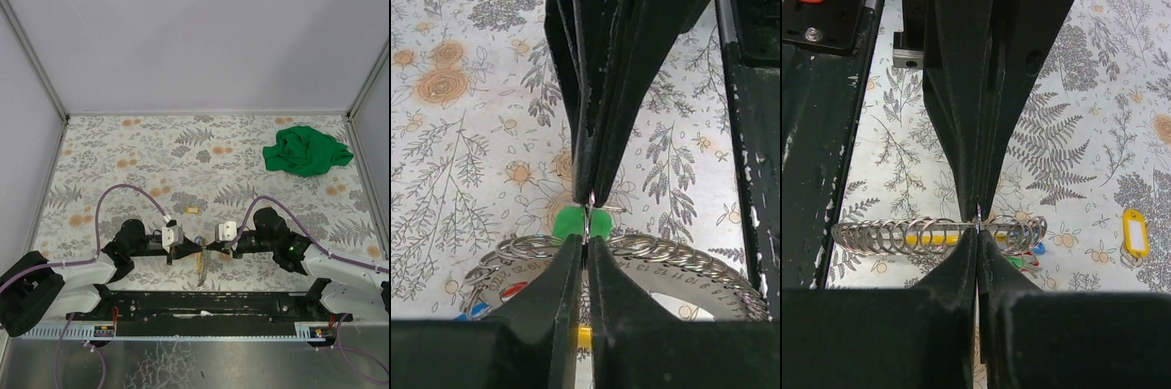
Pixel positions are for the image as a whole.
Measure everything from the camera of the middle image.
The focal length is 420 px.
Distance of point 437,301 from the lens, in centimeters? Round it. 25 centimeters from the camera.
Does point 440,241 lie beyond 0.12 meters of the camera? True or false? true
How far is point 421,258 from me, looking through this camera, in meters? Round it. About 0.26 meters from the camera.
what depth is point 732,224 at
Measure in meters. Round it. About 0.26 meters from the camera.
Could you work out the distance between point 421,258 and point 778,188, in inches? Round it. approx 9 inches
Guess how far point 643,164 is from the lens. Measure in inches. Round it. Approximately 12 inches.
